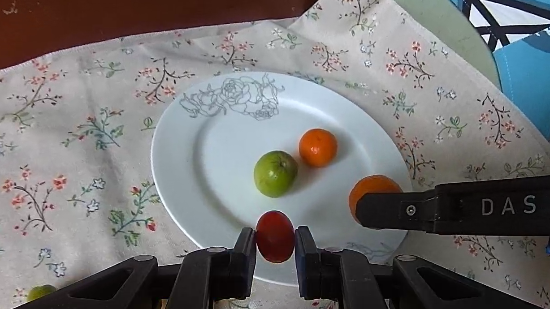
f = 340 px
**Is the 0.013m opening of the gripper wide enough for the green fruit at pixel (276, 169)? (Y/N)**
N

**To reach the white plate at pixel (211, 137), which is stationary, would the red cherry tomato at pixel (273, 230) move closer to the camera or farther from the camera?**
farther

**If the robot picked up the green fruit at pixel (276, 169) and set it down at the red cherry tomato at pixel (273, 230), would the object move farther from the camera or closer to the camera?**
closer

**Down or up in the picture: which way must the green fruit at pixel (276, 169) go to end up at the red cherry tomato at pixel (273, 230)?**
down

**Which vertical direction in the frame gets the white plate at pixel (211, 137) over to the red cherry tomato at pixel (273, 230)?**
down

